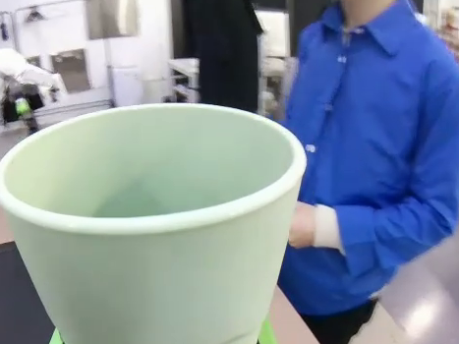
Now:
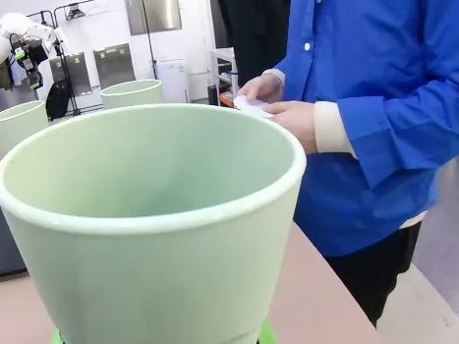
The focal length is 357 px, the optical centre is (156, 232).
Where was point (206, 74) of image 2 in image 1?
[161, 82]
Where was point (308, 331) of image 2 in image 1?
out of view
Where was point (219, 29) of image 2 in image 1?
[178, 40]
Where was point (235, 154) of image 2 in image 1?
moved
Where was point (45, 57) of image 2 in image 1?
[44, 105]
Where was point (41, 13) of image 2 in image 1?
[1, 14]
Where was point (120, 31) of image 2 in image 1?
[77, 36]
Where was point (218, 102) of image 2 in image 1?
hidden
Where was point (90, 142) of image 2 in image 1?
moved
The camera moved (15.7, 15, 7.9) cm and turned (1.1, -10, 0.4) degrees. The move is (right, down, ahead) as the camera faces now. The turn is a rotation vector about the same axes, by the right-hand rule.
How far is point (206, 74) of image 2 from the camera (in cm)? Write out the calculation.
Match in image 1: (161, 82)
Lens distortion: too large to triangulate
Estimated depth ≈ 410.1 cm
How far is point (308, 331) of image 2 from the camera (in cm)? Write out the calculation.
Match in image 1: out of view, so can't triangulate
Estimated depth ≈ 28.3 cm
